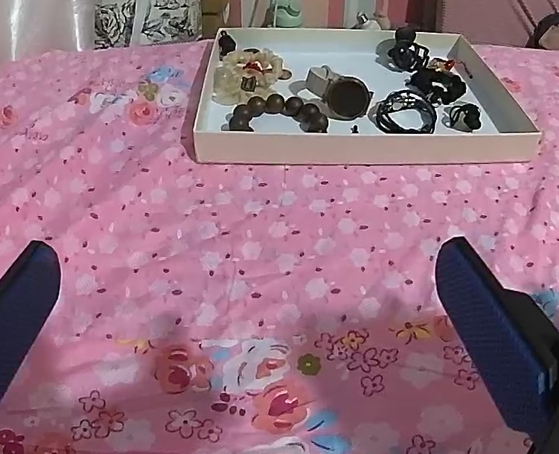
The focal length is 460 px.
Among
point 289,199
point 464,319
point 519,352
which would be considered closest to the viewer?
point 519,352

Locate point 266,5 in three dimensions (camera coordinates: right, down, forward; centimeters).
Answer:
(-3.0, -60.0, 115.6)

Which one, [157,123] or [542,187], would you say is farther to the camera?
[157,123]

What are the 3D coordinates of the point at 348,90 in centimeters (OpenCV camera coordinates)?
(7.0, -13.4, 44.1)

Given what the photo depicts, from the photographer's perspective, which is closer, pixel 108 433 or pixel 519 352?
pixel 519 352

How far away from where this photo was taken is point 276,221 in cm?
35.9

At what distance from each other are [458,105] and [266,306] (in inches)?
13.15

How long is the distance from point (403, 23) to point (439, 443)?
1.240 metres

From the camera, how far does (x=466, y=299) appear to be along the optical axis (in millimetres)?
101

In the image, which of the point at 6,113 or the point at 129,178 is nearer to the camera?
the point at 129,178

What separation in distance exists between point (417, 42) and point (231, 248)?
406 mm

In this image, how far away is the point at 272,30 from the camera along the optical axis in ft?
1.805

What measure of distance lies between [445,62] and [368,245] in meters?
0.347

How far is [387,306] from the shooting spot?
0.986ft

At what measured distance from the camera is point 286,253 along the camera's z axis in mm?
335

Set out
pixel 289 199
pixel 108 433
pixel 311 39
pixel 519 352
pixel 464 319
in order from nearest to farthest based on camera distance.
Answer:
pixel 519 352 < pixel 464 319 < pixel 108 433 < pixel 289 199 < pixel 311 39

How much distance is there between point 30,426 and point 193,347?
0.369ft

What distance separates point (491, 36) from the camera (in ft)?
3.563

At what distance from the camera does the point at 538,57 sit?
573 mm

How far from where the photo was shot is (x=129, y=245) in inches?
12.98

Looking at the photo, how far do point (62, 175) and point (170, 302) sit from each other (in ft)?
0.513

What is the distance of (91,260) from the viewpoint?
0.316 meters

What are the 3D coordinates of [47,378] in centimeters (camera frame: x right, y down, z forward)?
(-13.7, 10.1, 24.8)
